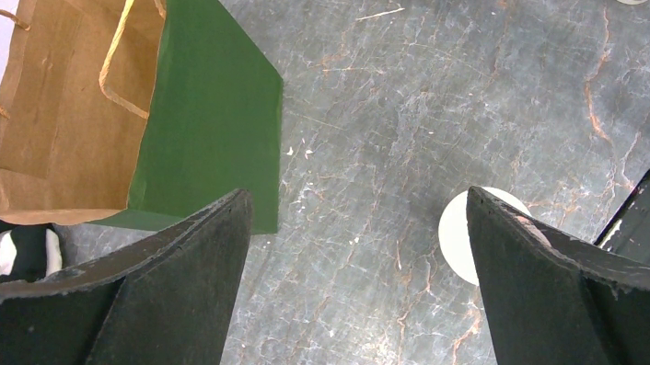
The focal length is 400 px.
**Is the bag @ (x=159, y=90) left or right of the gripper, and by how much?**
Left by 134 mm.

**Advance the TCP 300 mm along its approach direction: would it remain short of the bag @ (x=159, y=90)? True or false?**
False.

